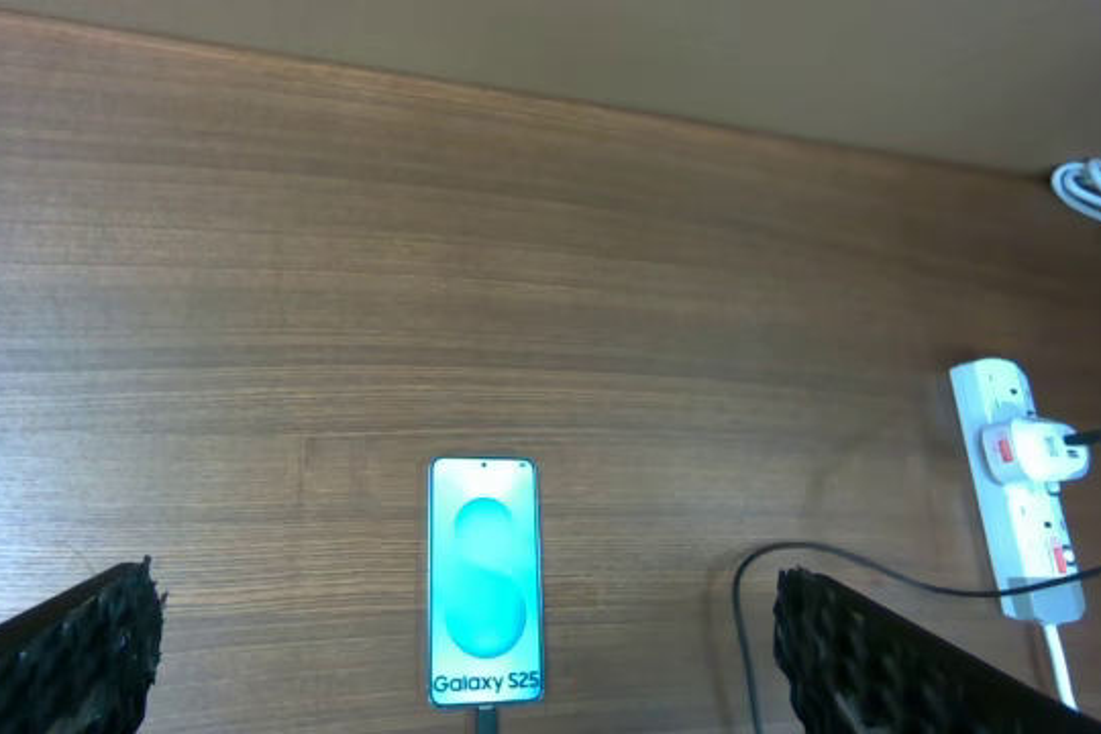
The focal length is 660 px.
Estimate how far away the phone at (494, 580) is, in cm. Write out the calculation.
Real span ≈ 6.9 cm
Opposite edges: (429, 582), (539, 580)
Span in the image = √((539 − 429)² + (582 − 580)²) = 110 px
Distance = focal length × real span / span in the image = 660 × 6.9 / 110 = 41.4 cm
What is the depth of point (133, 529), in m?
0.372
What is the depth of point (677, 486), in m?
0.467
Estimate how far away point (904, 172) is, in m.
0.626
